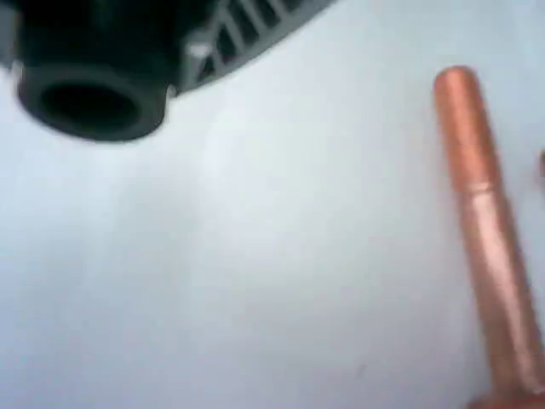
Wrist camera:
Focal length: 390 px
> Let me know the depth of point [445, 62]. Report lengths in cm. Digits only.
15.7
